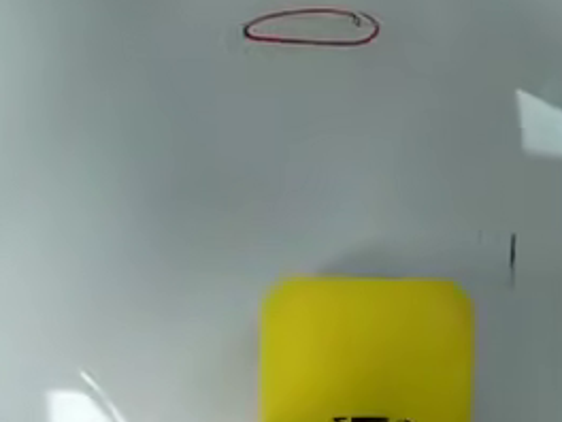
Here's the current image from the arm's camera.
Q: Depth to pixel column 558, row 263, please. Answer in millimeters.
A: 135 mm.
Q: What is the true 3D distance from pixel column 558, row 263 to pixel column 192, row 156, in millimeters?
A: 133 mm.
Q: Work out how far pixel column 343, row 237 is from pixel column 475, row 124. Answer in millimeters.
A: 66 mm.
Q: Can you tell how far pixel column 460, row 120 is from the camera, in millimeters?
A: 152 mm.
